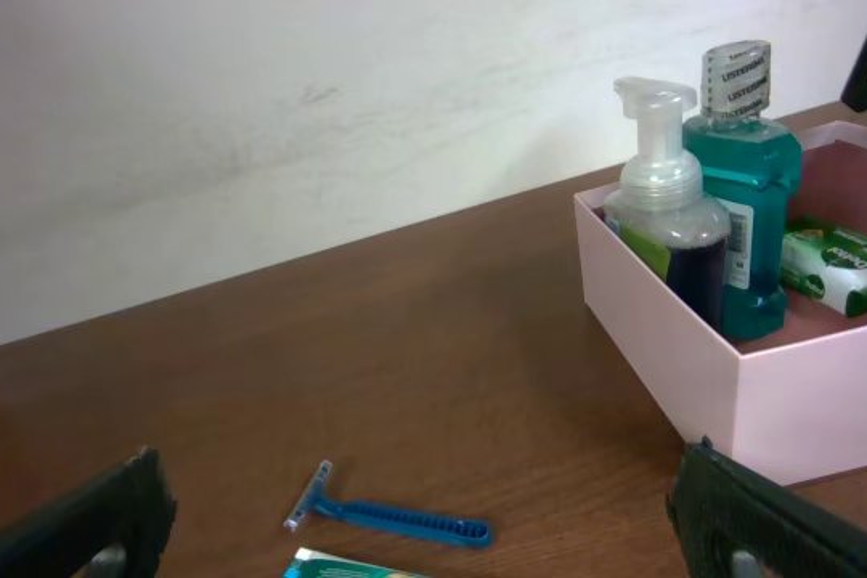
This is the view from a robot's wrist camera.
> I need to point straight at the blue razor at (418,524). How much left/right, how much up/down (cm)?
0.3 to the left, then 16.3 down
> Estimate the distance between the camera and the green Dettol soap box at (853,272). Report lengths in cm. Digits only.
32.1
> Which side would I find the teal mouthwash bottle at (747,150) on relative to my fingers, left or right?
right
